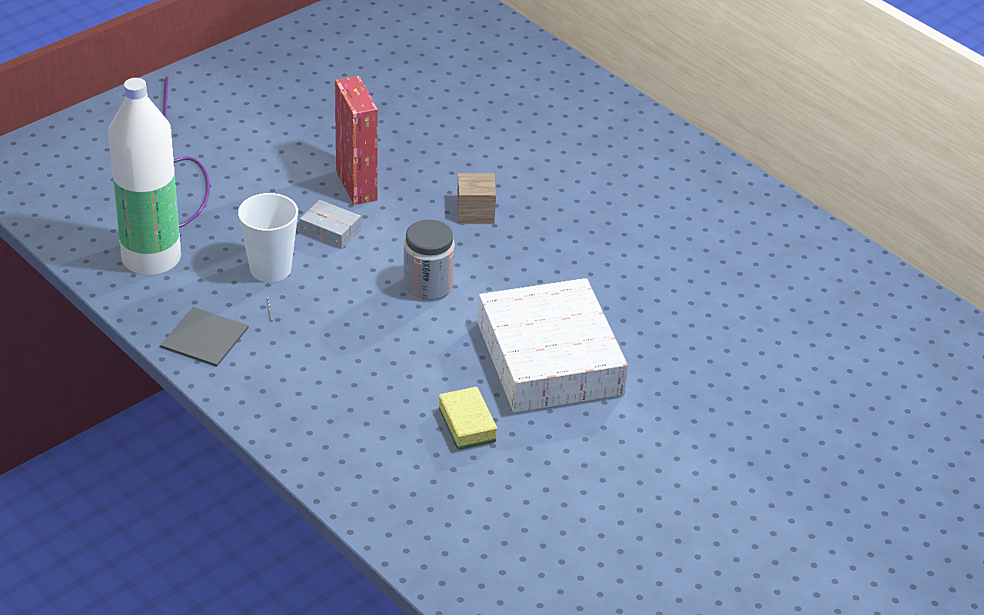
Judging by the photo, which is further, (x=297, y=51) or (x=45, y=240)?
(x=297, y=51)

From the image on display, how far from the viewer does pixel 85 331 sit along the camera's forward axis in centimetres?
355.1

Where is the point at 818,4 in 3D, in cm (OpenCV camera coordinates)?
(48.3, -44.9, 294.3)

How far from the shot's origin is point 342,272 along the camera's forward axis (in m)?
2.961

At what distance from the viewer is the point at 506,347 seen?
276.5 centimetres

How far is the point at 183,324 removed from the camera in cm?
285.3

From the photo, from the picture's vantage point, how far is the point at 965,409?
279.3 centimetres

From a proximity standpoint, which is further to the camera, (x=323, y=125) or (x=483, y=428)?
(x=323, y=125)

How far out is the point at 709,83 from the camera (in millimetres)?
3204

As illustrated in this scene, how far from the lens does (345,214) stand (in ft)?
9.908

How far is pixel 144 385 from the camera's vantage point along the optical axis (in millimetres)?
3736

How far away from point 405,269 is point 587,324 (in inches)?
11.41

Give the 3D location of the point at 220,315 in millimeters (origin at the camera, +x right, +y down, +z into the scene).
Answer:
(-393, 12, 2877)

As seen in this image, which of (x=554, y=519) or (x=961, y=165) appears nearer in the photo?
(x=554, y=519)

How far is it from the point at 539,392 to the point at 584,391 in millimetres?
68

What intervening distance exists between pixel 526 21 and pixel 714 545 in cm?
124.1

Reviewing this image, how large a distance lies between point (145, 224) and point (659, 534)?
2.881 ft
